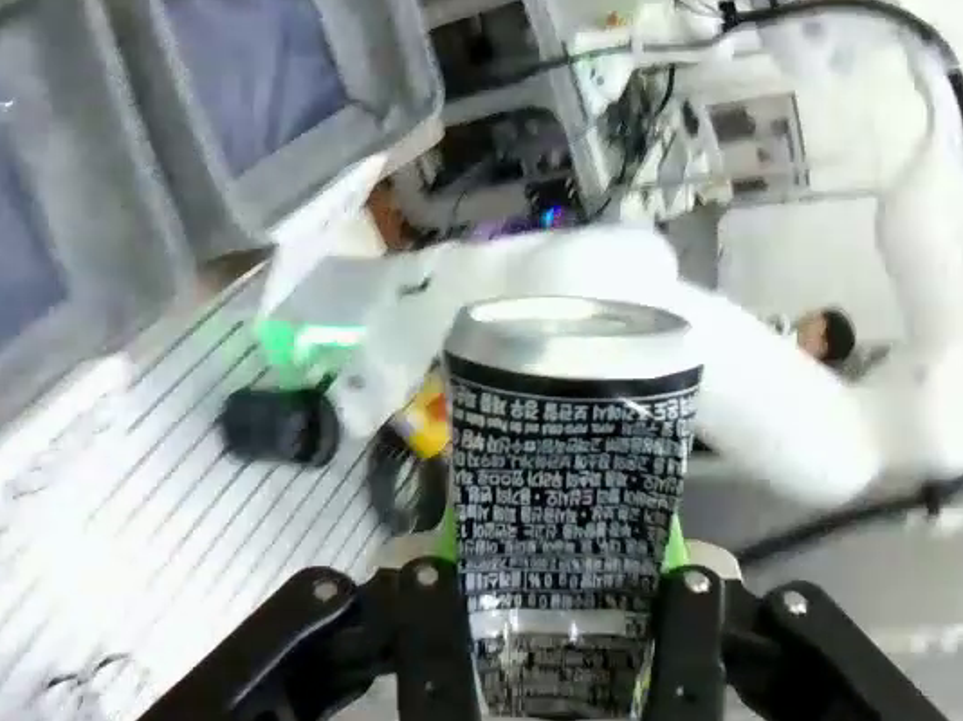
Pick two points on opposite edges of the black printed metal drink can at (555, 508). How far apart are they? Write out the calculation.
Real span ~ 3.8 cm
Opposite edges: (453, 508), (675, 508)
Span in the image = 675 - 453 = 222 px
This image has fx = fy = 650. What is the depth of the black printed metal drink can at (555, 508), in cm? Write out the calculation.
Distance = focal length * real span / span in the image = 650 * 3.8 / 222 = 11.1 cm
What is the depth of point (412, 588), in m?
0.105
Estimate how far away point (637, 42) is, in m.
1.477
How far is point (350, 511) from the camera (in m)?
0.773
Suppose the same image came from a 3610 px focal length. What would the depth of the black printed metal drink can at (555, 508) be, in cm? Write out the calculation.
Distance = focal length * real span / span in the image = 3610 * 3.8 / 222 = 61.8 cm
